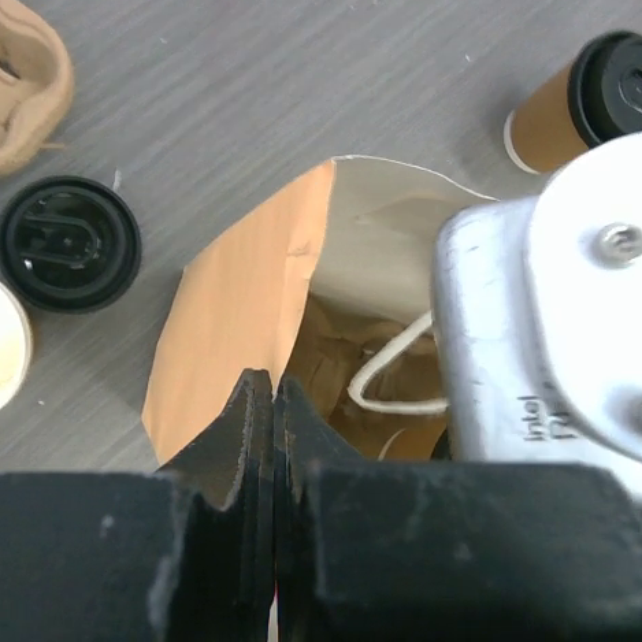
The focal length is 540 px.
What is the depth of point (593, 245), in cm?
6.2
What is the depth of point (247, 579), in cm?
5.9
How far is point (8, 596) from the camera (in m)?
0.030
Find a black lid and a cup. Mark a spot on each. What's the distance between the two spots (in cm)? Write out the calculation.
Black lid: pixel (67, 237), depth ≈ 33.5 cm
Cup: pixel (624, 84), depth ≈ 35.8 cm
Gap in the image plane ≈ 38.0 cm
Depth gap = 35.8 - 33.5 = 2.3 cm
Distance = √(gap in the image plane² + depth gap²) = √(38.0² + 2.3²) = 38.1 cm
